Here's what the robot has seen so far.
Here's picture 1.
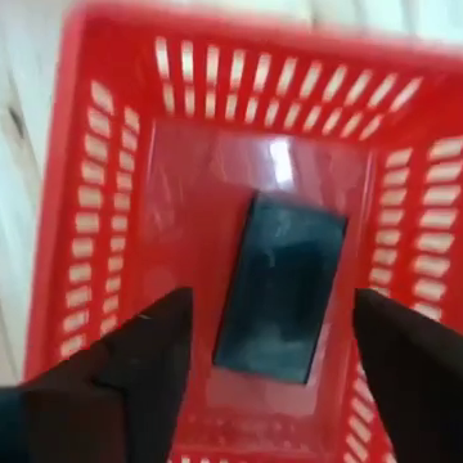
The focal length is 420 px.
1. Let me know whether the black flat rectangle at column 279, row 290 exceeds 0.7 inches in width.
Yes.
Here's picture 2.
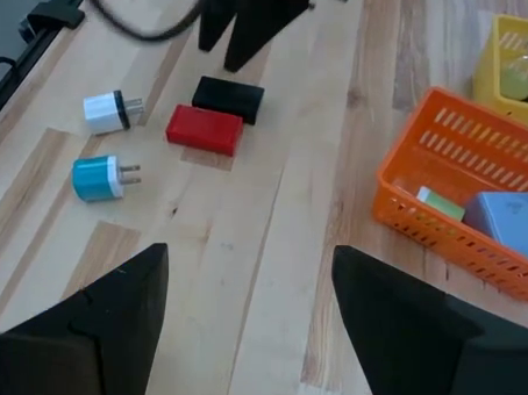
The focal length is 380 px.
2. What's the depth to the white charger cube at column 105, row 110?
It's about 12.9 inches away.
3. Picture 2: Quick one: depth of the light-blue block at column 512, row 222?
Roughly 10.7 inches.
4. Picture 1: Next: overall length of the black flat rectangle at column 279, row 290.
I'd put the black flat rectangle at column 279, row 290 at 2.4 inches.
